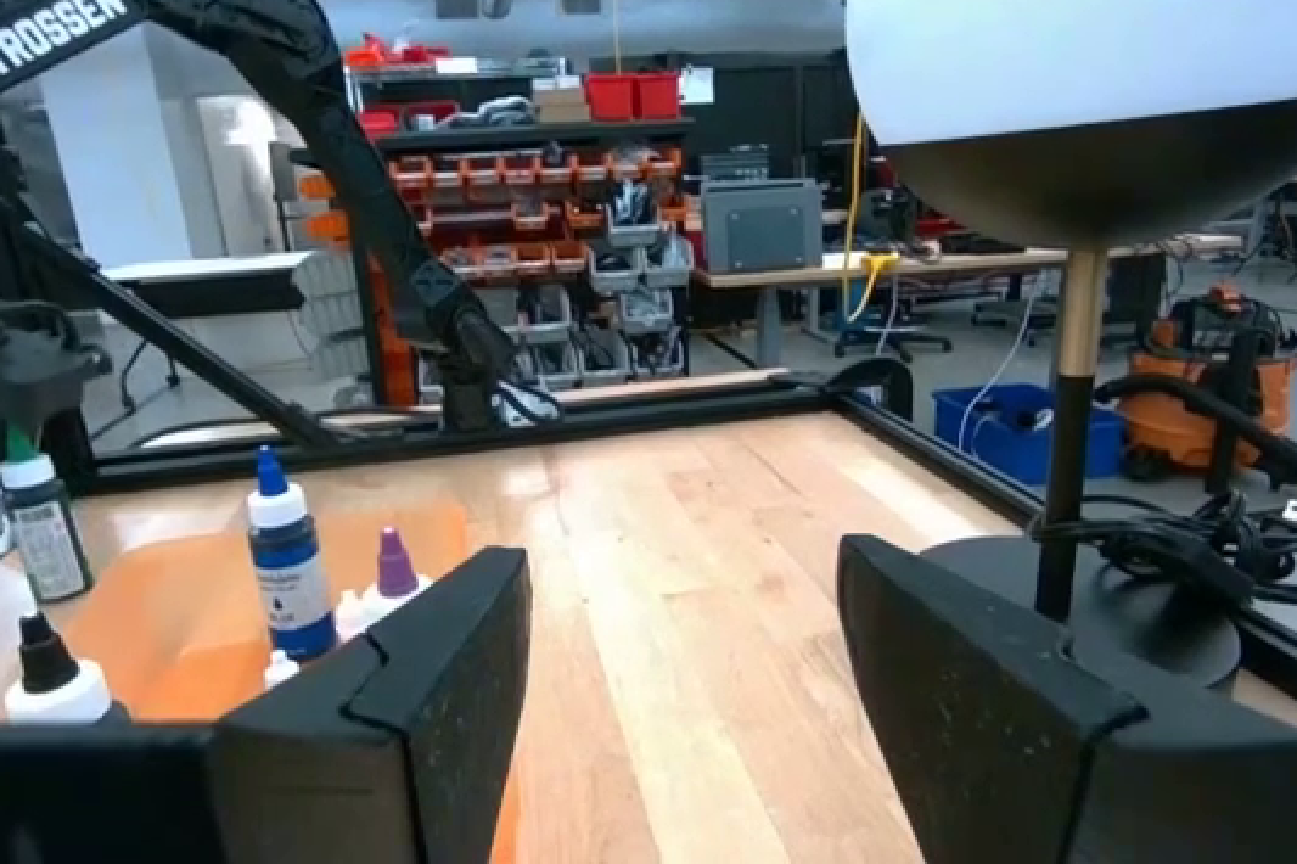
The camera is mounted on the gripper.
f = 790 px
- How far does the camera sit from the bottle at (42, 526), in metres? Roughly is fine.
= 0.52
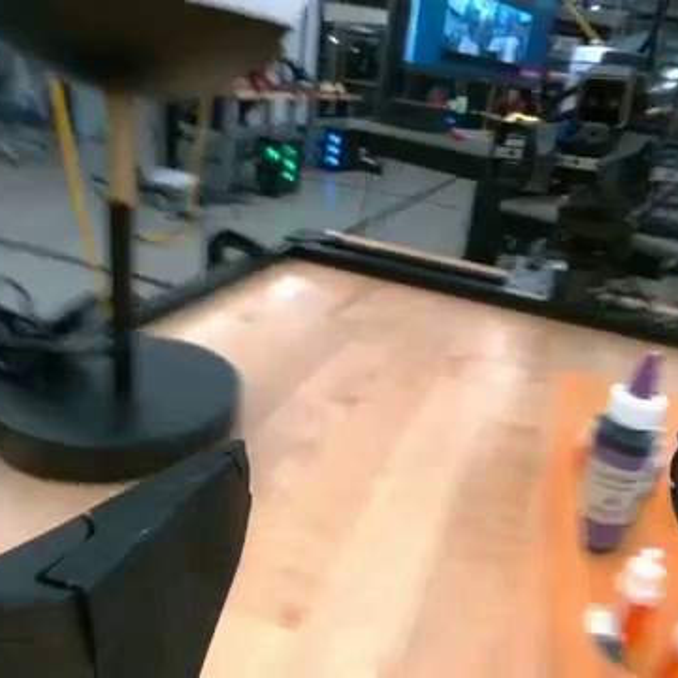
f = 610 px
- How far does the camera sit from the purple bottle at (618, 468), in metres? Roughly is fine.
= 0.33
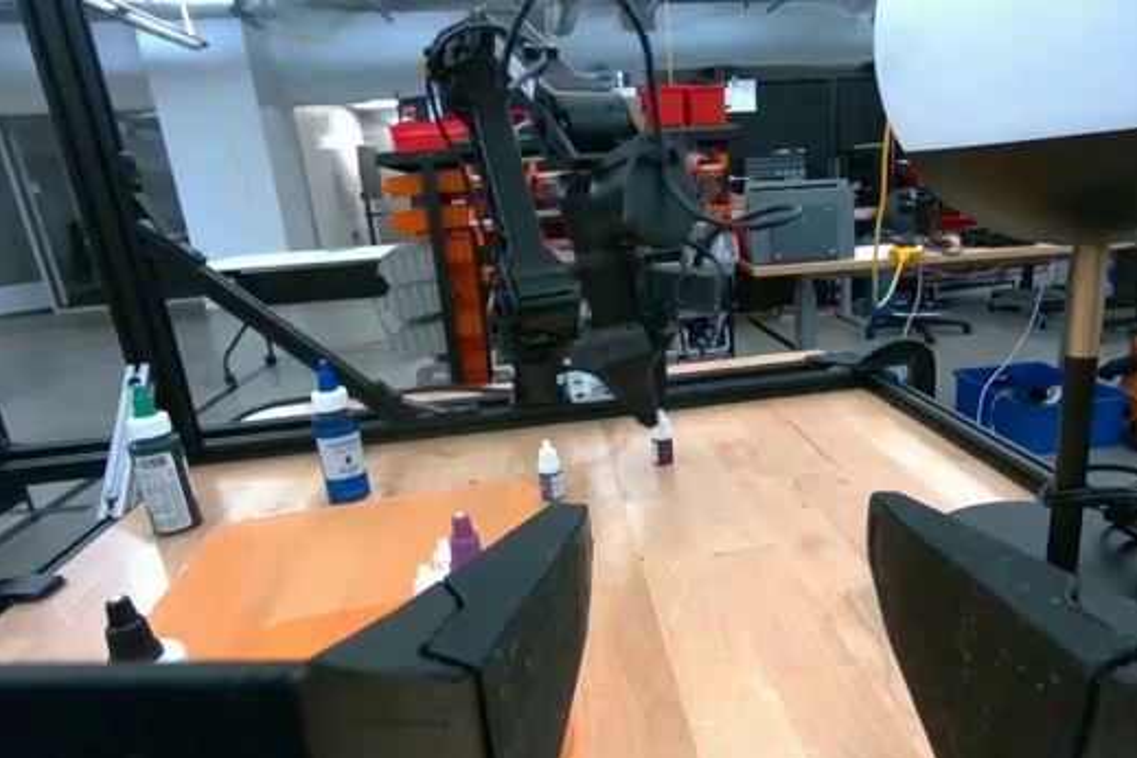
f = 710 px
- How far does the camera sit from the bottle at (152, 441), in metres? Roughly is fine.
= 0.54
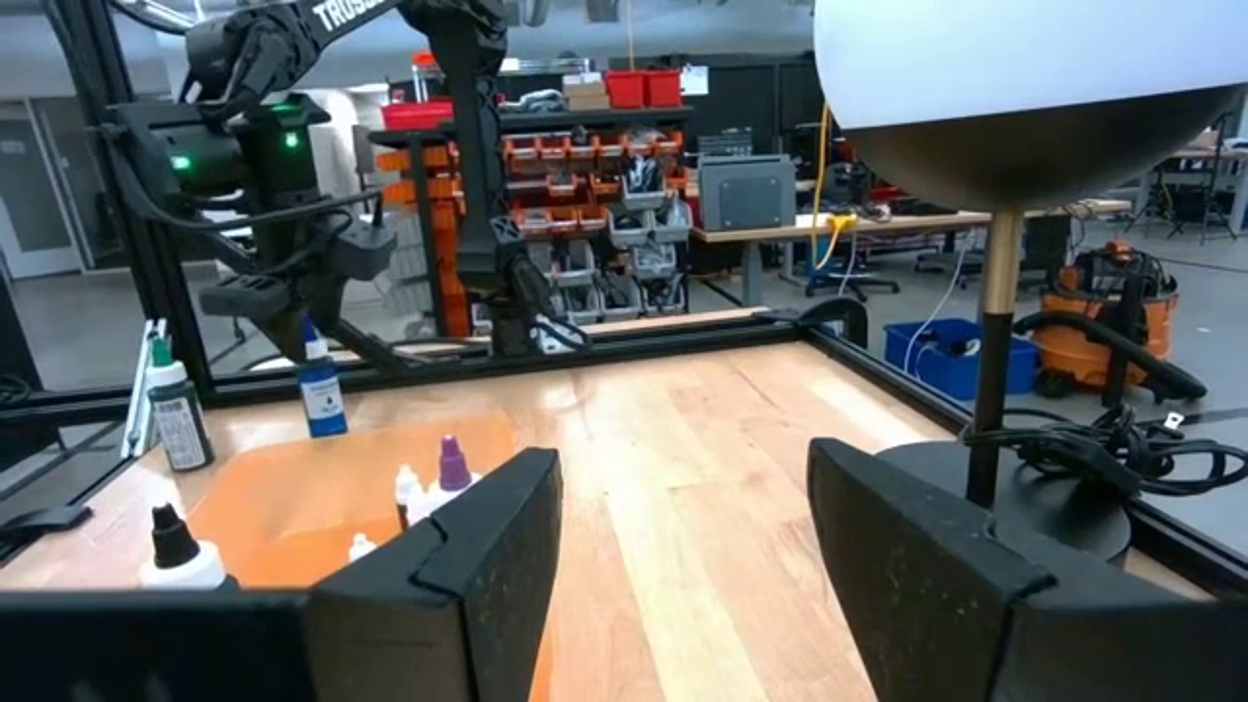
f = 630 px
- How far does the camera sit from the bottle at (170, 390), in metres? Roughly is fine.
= 0.54
